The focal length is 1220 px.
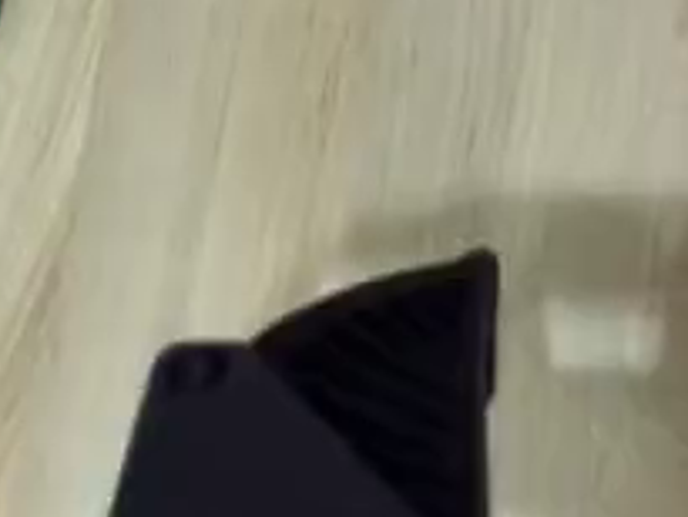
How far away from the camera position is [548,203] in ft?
1.20

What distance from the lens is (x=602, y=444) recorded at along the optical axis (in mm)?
357

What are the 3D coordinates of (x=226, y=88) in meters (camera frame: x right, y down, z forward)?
(-0.037, -0.054, 0.397)

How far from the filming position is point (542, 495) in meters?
0.36

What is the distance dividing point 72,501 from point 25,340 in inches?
2.10

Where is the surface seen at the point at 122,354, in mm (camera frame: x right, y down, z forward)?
(-69, 30, 399)

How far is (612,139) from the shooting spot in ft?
1.19

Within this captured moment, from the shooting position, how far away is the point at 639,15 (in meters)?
0.36

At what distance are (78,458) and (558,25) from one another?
7.96 inches

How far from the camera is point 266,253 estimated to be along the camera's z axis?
389mm

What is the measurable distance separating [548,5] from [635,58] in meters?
0.03

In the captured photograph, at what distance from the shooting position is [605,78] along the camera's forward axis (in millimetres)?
365

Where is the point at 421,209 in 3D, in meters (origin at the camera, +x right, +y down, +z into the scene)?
(0.024, -0.015, 0.377)

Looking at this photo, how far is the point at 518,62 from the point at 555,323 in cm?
8.1

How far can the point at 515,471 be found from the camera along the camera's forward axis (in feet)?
1.19

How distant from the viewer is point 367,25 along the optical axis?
1.268 ft
